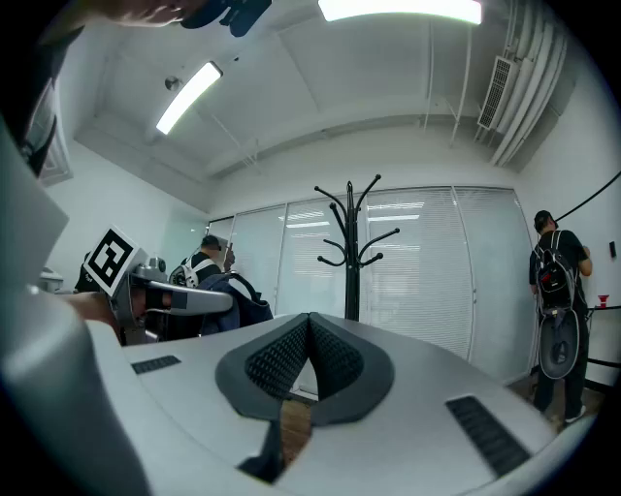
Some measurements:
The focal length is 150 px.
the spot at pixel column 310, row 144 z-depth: 2.23 m
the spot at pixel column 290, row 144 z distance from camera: 2.30 m
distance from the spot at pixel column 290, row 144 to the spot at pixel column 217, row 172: 1.79 m
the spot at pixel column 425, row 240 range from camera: 1.26 m
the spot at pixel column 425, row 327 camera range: 1.06 m
